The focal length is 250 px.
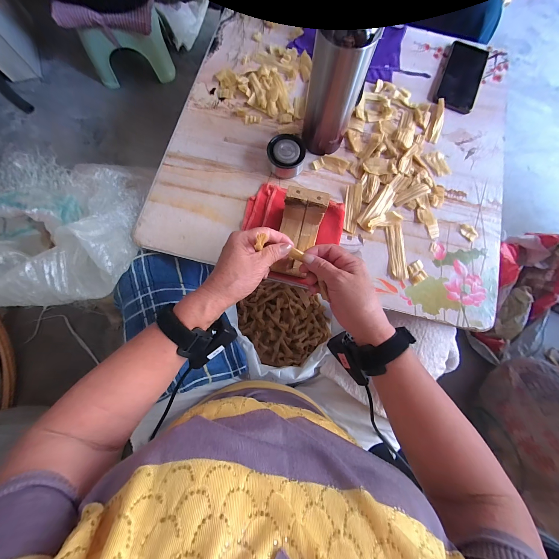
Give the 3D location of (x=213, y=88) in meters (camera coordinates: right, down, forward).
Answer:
(-0.130, -0.373, 0.484)

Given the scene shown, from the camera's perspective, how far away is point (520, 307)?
0.740 m

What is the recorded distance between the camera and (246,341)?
0.495m

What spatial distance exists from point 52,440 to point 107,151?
114.3 centimetres

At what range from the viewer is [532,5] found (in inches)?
51.89

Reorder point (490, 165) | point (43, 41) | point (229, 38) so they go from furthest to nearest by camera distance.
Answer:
point (43, 41) > point (229, 38) > point (490, 165)

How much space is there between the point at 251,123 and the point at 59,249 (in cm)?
37.9

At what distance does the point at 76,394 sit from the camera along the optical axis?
0.242m

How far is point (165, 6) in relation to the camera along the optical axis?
1100 mm

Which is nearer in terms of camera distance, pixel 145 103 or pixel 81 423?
pixel 81 423

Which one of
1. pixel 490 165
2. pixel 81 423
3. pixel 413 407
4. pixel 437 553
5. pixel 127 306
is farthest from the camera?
pixel 490 165

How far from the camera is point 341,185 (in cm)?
43.6

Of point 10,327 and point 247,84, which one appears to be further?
point 10,327

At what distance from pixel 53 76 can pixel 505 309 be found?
6.624 feet

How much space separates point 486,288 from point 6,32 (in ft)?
5.968

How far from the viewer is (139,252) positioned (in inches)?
16.30

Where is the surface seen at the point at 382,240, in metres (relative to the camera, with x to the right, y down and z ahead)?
(0.174, -0.066, 0.418)

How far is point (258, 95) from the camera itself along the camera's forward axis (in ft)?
1.538

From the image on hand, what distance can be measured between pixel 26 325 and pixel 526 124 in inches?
81.87

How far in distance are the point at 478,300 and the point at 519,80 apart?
1.506m

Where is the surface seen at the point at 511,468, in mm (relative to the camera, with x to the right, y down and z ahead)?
(628, 513, 670)

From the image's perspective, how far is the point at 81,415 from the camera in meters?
0.234

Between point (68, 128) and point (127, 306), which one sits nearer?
point (127, 306)
